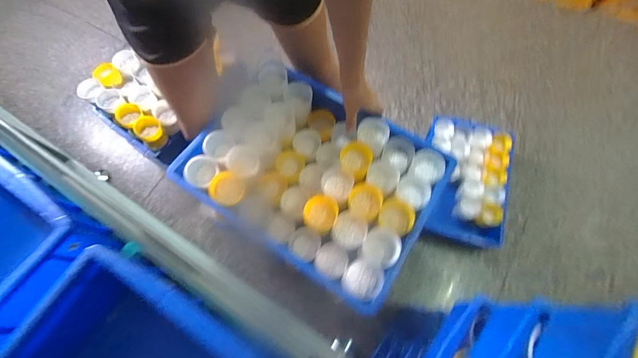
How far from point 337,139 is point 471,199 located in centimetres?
49.9

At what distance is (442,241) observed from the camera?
3.134ft

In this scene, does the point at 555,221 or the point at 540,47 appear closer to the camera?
the point at 555,221

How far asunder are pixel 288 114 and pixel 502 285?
0.84 m

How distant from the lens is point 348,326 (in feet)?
3.02

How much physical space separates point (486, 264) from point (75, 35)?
1.89m

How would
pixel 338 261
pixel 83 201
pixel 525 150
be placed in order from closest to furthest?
1. pixel 83 201
2. pixel 338 261
3. pixel 525 150

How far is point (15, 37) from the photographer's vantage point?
4.260ft

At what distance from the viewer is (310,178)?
0.66 meters

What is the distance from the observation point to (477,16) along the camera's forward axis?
122.6cm

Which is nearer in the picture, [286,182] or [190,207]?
[286,182]

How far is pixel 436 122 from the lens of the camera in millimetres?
1010

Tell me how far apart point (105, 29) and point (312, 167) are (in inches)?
53.13

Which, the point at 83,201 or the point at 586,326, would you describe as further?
the point at 83,201

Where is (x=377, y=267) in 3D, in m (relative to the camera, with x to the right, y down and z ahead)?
(0.104, 0.158, 0.535)

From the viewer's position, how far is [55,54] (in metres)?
1.28

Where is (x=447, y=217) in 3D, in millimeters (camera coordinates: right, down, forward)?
(413, 124, 959)

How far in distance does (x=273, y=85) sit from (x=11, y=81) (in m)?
1.28

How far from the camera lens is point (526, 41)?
116.9 cm

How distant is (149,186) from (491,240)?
1.14 m

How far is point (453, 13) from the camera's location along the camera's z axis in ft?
3.99

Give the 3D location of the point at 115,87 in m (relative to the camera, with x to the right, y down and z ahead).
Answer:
(-0.549, -0.248, 0.807)

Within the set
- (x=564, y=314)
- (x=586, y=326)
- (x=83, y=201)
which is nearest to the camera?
(x=586, y=326)
